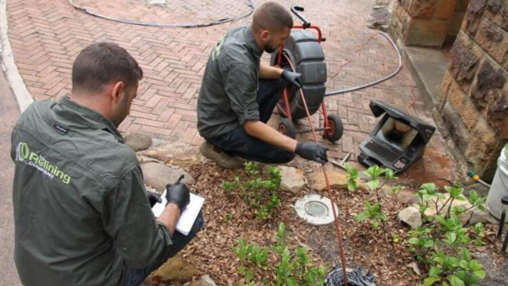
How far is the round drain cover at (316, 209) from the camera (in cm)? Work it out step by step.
Endpoints: (294, 209), (332, 209)
True size ≈ 29.4 cm
Size in the image = 332 - 294 = 38 px
Focal length ≈ 390 px
Depth = focal length × true size / size in the image = 390 × 29.4 / 38 = 301.7 cm
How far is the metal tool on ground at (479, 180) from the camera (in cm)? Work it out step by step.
Endpoints: (468, 171), (489, 188)
True size ≈ 23.9 cm
Size in the image = √((489 - 468)² + (188 - 171)²) = 27 px
Depth = focal length × true size / size in the image = 390 × 23.9 / 27 = 345.2 cm
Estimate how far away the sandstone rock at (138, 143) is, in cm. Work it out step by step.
Endpoints: (124, 141), (152, 141)
True size ≈ 25.6 cm
Size in the image = 152 - 124 = 28 px
Depth = focal length × true size / size in the image = 390 × 25.6 / 28 = 356.6 cm
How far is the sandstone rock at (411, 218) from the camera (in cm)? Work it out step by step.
Endpoints: (397, 217), (421, 217)
True size ≈ 17.4 cm
Size in the image = 421 - 397 = 24 px
Depth = focal length × true size / size in the image = 390 × 17.4 / 24 = 282.7 cm
